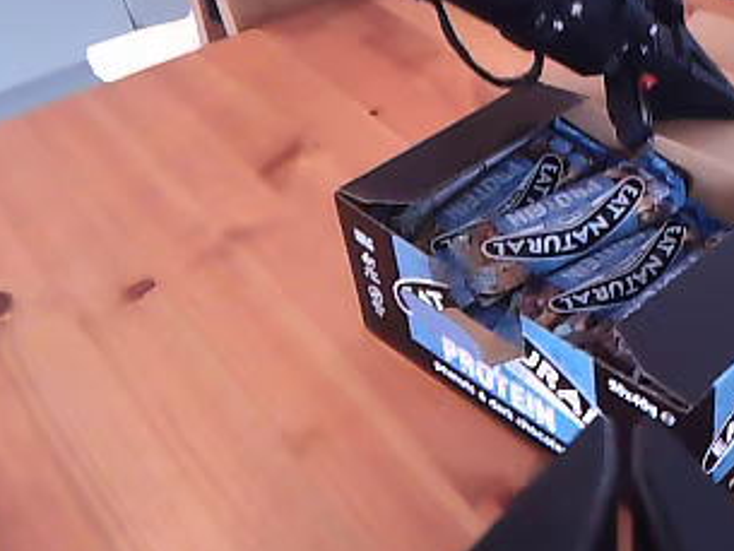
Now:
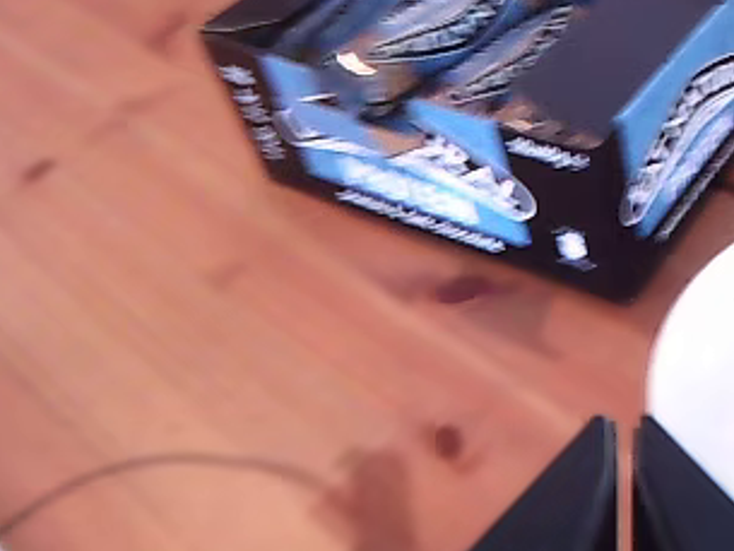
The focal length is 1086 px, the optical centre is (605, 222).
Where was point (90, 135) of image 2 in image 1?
[192, 259]
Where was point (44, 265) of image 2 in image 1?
[133, 394]
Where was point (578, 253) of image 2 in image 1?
hidden
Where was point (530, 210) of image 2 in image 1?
hidden
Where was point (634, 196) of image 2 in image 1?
[712, 450]
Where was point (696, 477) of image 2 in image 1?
on the gripper
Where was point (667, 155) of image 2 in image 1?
out of view
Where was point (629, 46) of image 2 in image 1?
[732, 308]
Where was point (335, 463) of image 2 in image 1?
out of view
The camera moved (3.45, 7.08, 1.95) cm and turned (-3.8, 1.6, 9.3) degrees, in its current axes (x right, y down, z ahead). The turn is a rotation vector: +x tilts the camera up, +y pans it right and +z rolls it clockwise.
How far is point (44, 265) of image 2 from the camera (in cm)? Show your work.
In image 1: (133, 394)
Lens distortion: small
With the camera's turn undone = (133, 394) rotated by (3.8, -1.6, -9.3) degrees = (130, 399)
Parallax in y = 399 - 265 = 134 px
Pixels from centre = 399 - 222 = 177 px
Depth = (focal length · move down - pixels from centre · move ahead) / parallax = (1086 · 7.08 - 177 · 1.95) / 134 = (7688.88 - 345.15) / 134 = 7343.73 / 134 = 54.8 cm
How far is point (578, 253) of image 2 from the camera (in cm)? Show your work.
In image 1: hidden, so can't triangulate
Depth ≈ 45.9 cm
